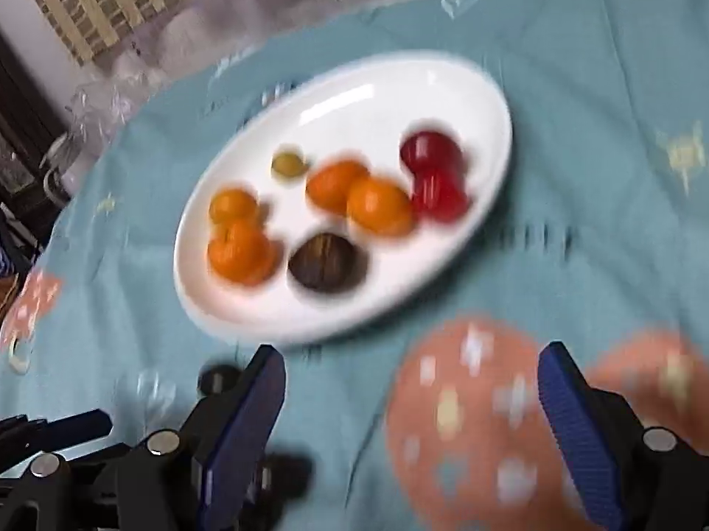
Input: How must the dark fruit @ (326, 263) translate in the camera frame (left/right, up/down, forward/back) to arrive where the orange @ (376, 204) is?
[A] 2.7 centimetres to the left; 3.2 centimetres up; 0.5 centimetres forward
[B] 2.7 centimetres to the right; 3.2 centimetres up; 0.5 centimetres forward
[C] 2.7 centimetres to the left; 3.2 centimetres down; 0.5 centimetres forward
[D] 2.7 centimetres to the right; 3.2 centimetres down; 0.5 centimetres forward
Output: B
Input: Is the dark fruit @ (326, 263) less than 2 centimetres in width?
[A] Yes
[B] No
Output: B
Input: Is the 8 centimetres opening of the gripper too small for the orange?
[A] No
[B] Yes
Output: A
